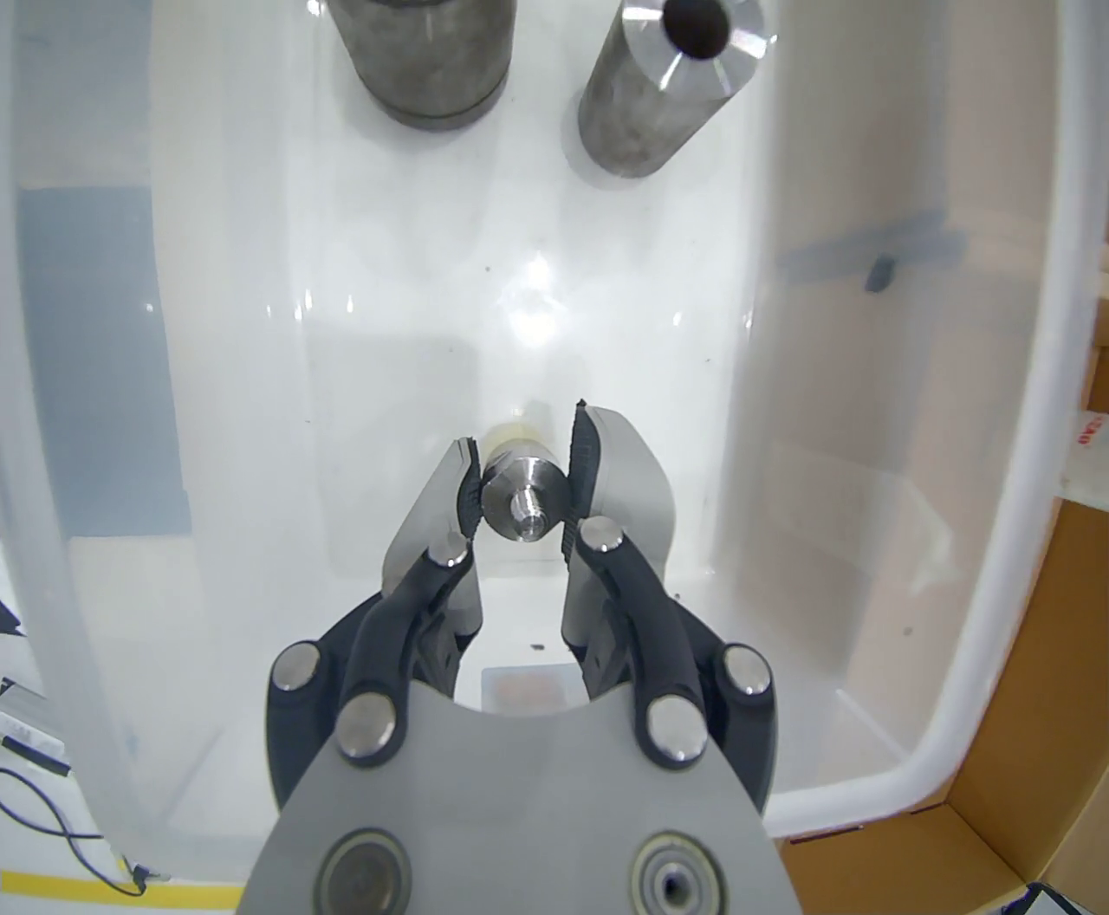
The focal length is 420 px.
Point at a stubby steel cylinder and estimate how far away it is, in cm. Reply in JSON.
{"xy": [433, 61], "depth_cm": 10.1}
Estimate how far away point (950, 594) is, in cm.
9.2
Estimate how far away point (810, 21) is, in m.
0.13
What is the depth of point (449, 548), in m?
0.09
